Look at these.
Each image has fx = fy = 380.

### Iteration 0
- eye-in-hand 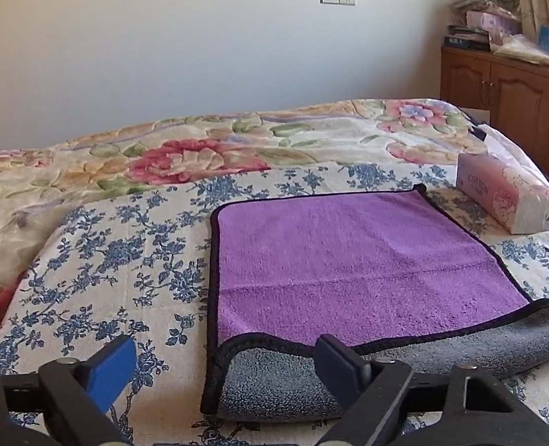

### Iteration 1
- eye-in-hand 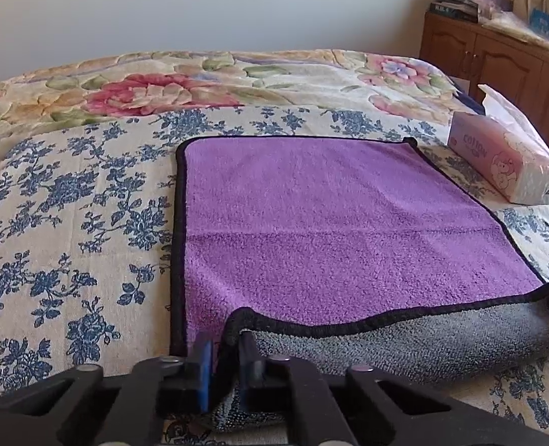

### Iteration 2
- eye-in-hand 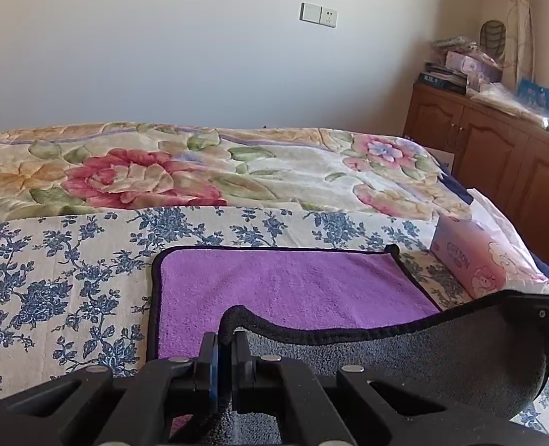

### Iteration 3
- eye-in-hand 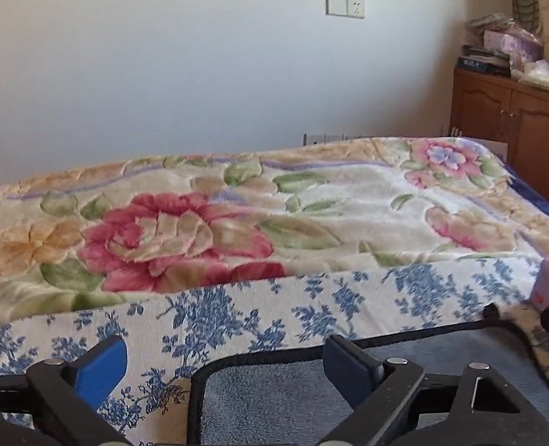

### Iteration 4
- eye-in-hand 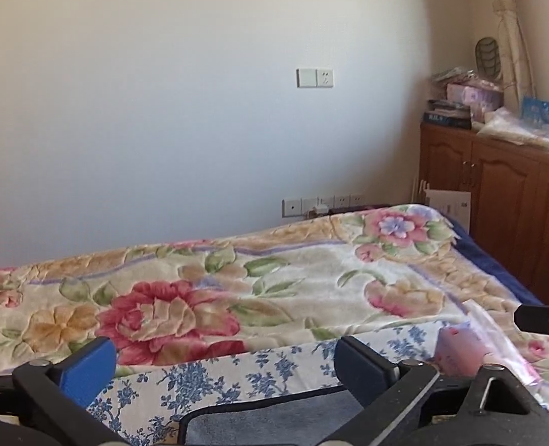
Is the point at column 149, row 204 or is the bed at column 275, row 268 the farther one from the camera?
The point at column 149, row 204, I'd say.
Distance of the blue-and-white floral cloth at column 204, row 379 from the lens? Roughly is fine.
Depth: 19 inches.
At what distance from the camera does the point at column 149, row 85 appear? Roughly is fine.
Roughly 55 inches.
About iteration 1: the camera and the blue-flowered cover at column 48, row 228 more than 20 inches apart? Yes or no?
No
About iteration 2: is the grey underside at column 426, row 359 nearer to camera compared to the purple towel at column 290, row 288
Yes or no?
Yes
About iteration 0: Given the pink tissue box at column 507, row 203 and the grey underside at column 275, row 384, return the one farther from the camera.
I'd go with the pink tissue box.
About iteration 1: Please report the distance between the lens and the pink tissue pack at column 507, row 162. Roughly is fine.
The depth is 14 inches.
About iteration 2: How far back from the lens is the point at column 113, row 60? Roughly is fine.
Maybe 52 inches.
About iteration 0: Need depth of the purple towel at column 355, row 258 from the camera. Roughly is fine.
Depth: 14 inches.
